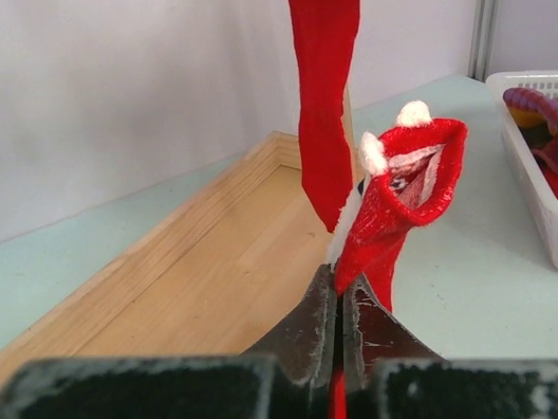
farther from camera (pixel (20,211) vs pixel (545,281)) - Pixel (20,211)
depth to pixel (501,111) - 52 cm
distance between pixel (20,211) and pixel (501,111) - 61 cm
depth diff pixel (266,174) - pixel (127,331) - 19 cm
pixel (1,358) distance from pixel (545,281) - 50 cm
